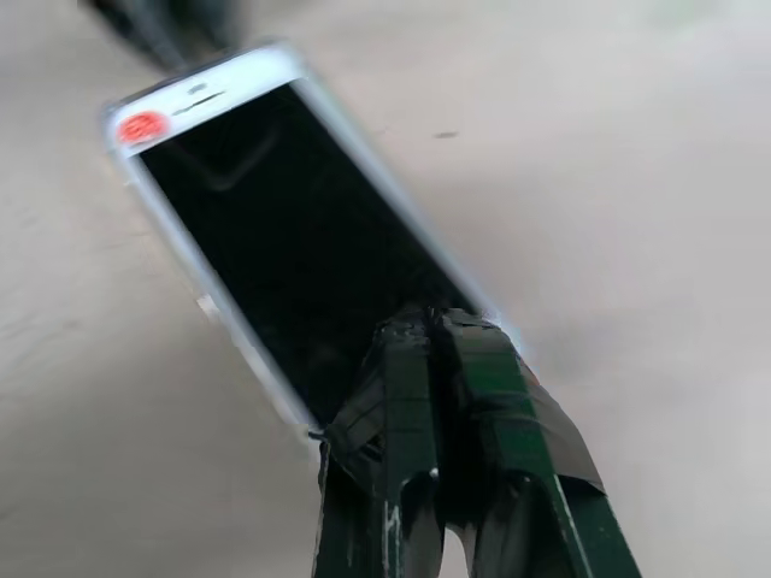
- Report the longest visible dimension of the red sticker.
- 1.3 centimetres
